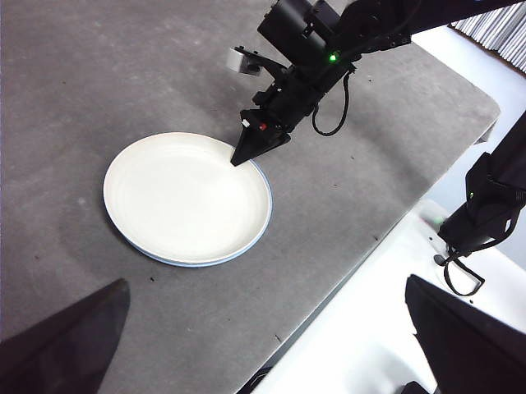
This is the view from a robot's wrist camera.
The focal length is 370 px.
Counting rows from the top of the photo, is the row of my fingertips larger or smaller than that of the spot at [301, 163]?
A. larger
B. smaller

A

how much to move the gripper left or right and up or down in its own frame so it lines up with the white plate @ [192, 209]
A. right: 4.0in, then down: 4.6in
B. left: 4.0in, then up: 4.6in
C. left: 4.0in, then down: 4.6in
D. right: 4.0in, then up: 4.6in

C

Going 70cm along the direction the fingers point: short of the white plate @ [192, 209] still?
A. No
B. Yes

A

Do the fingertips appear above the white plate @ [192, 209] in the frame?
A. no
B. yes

A

